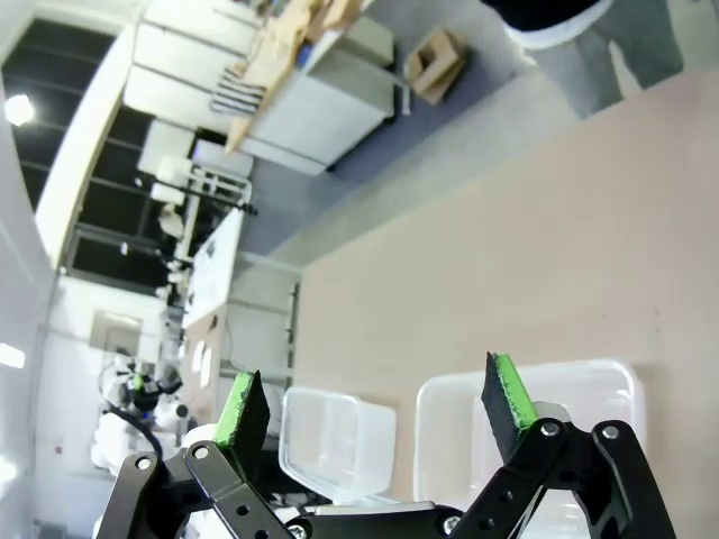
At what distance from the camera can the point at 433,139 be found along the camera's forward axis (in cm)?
222.6

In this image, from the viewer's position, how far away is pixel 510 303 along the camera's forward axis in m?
0.601

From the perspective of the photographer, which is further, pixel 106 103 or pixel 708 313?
pixel 106 103

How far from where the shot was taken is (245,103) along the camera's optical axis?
8.669ft

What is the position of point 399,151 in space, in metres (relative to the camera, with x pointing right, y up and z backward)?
(0.249, 0.807, -2.498)

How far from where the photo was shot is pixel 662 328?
0.393 meters

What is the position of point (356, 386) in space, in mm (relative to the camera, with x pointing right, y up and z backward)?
(-8, -240, -885)

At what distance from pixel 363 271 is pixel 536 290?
18.97 inches

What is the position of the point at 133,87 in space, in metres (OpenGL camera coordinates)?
(-3.130, 2.641, -4.589)

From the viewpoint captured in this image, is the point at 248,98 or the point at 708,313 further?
the point at 248,98

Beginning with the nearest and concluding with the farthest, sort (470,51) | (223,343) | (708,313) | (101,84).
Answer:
1. (708,313)
2. (223,343)
3. (470,51)
4. (101,84)

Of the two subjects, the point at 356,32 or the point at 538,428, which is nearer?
the point at 538,428

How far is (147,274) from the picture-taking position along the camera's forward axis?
5.175 m

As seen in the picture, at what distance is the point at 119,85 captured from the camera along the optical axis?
4957 millimetres

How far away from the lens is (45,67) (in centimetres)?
411.3

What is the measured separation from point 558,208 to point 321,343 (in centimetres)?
70.0

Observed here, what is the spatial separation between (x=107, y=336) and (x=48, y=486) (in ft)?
7.331

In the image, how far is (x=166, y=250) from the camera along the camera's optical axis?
5.310 meters

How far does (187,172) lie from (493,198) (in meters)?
4.816

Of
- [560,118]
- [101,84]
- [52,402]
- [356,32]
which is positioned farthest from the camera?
[101,84]

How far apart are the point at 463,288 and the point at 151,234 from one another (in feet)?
18.480

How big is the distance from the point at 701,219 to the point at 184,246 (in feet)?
16.958

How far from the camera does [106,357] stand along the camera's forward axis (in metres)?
4.554
